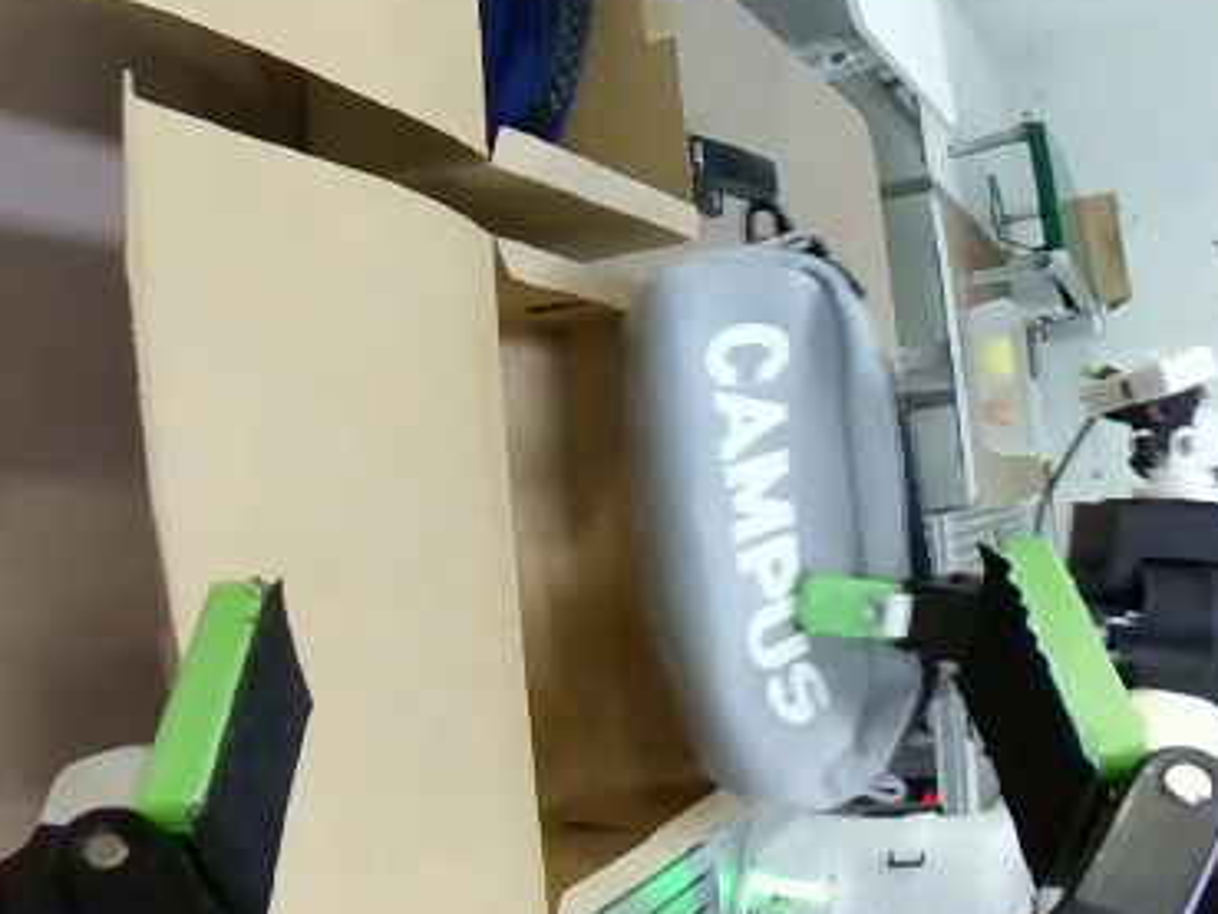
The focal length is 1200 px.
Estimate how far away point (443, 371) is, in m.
0.342
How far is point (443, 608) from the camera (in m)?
0.320
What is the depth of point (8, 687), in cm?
29.9
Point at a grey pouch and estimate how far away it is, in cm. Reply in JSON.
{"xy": [764, 414], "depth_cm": 42.5}
